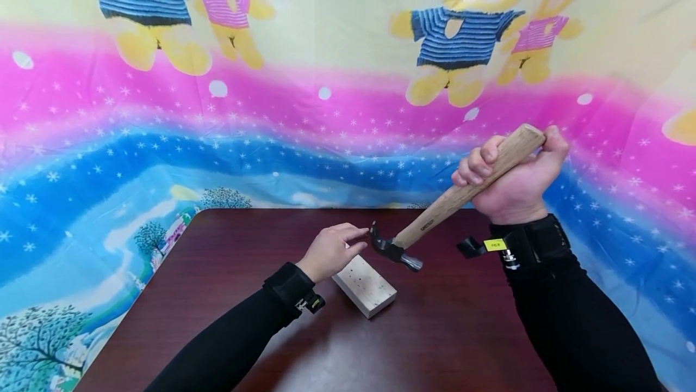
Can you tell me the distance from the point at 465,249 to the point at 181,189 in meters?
0.77

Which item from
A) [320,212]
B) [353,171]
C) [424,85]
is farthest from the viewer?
[320,212]

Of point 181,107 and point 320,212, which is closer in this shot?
point 181,107

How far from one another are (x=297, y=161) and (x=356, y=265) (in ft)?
1.14

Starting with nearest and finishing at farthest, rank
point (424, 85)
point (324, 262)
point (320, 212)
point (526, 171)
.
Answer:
1. point (526, 171)
2. point (324, 262)
3. point (424, 85)
4. point (320, 212)

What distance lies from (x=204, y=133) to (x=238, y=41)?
0.815 feet

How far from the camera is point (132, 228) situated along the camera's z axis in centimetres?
60.3

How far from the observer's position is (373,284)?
1.810 feet

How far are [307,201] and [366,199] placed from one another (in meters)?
0.18

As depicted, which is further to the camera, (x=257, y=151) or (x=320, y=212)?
(x=320, y=212)

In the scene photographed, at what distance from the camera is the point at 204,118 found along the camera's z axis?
0.60m

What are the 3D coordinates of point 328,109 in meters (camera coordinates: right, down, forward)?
(-0.043, -0.211, 0.566)

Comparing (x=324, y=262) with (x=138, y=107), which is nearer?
(x=324, y=262)

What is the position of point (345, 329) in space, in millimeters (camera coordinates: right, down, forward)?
(-4, 296, 513)

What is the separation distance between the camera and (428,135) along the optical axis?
0.65 m

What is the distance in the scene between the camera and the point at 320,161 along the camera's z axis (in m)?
0.67

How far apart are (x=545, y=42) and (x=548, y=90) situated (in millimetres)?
122

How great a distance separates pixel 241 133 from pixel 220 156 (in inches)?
3.47

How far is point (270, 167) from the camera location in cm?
72.1

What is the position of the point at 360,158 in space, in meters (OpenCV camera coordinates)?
(0.032, -0.106, 0.653)

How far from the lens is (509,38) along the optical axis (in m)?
0.48

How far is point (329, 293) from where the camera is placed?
58.5cm

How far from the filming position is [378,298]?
52.6 cm
